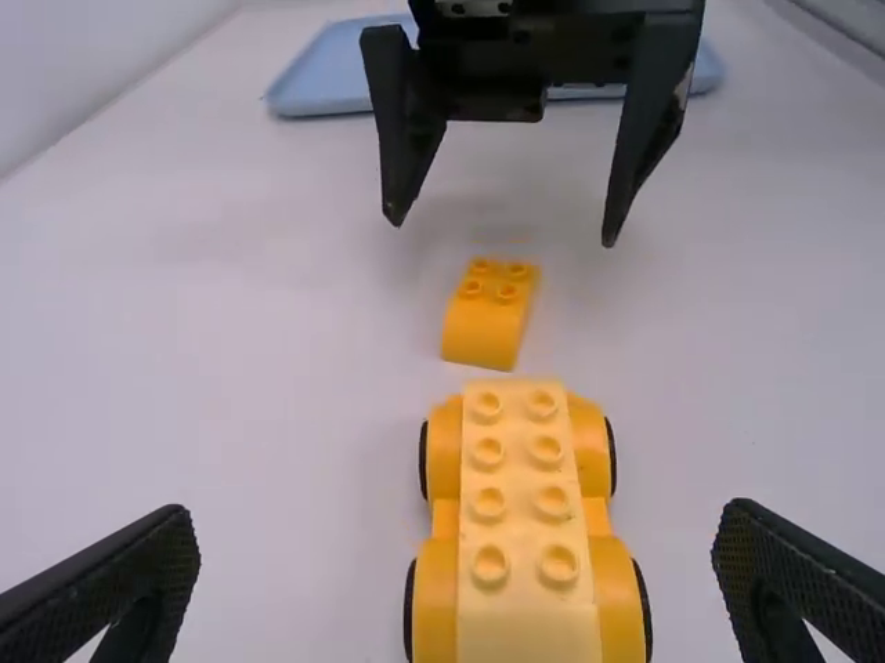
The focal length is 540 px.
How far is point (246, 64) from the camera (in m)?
0.58
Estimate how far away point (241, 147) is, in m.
0.42
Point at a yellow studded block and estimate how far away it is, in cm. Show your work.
Pixel: (490, 307)
Edges: (450, 302), (526, 323)
Apparent span = sqrt((526 - 450)**2 + (323 - 302)**2) = 79 px
Physical span ~ 3.3 cm
Distance = focal length * physical span / apparent span = 540 * 3.3 / 79 = 22.6 cm
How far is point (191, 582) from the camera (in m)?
0.09
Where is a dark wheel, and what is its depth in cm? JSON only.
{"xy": [410, 576], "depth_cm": 14.5}
